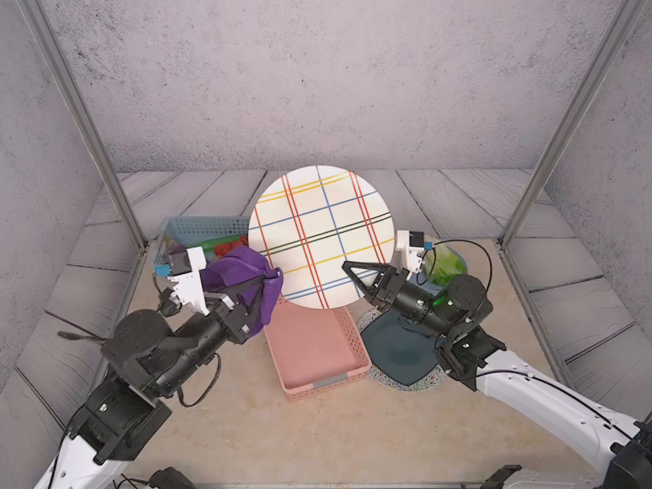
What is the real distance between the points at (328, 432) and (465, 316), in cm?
45.8
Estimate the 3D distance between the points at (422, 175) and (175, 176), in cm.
70.2
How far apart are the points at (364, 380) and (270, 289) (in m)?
0.485
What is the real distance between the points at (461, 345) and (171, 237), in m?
0.929
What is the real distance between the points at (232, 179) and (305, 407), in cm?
64.1
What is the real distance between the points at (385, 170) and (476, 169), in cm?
25.6
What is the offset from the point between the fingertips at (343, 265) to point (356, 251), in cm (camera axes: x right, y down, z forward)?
2.3, -2.5, 0.4
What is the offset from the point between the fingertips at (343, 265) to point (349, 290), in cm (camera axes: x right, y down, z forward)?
0.9, 4.2, -0.8
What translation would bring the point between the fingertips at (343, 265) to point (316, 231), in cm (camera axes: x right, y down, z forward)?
-4.7, -6.1, 0.7
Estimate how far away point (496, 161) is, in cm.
105.9
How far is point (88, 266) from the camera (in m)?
0.984
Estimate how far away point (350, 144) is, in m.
1.024
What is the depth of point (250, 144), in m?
1.025
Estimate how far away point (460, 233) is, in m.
1.262
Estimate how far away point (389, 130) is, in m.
0.989
